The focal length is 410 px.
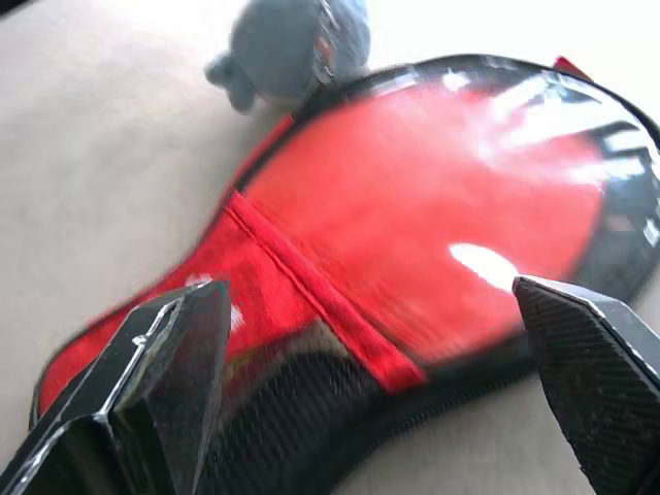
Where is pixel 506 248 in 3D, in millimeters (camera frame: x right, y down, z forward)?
(64, 0, 143)

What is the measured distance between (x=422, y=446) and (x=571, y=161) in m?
0.12

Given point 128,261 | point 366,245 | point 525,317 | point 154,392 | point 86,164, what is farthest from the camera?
point 86,164

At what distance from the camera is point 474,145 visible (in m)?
0.17

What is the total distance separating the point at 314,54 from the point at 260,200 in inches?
3.59

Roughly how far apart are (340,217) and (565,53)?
15.1 cm

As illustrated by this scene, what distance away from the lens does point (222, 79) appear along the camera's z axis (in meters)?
0.24

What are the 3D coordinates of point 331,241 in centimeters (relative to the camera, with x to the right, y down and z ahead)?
(0.3, -0.3, 16.1)

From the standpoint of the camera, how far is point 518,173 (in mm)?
160

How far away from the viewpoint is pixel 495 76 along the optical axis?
7.81 inches

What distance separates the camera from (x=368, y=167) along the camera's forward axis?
7.28 inches

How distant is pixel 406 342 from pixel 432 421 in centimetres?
2.4

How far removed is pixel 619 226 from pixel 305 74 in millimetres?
166

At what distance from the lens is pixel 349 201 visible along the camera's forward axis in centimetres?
17.4

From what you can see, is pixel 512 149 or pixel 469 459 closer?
pixel 469 459

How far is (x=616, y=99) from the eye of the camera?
169mm

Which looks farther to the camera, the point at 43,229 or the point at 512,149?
the point at 43,229

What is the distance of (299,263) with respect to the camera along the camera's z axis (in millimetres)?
157

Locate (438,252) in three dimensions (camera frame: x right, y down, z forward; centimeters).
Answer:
(4.2, 0.1, 14.8)

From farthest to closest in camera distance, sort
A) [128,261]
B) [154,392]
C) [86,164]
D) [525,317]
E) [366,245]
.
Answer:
[86,164]
[128,261]
[366,245]
[525,317]
[154,392]

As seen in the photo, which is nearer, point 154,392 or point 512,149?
point 154,392

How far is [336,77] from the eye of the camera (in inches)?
8.88
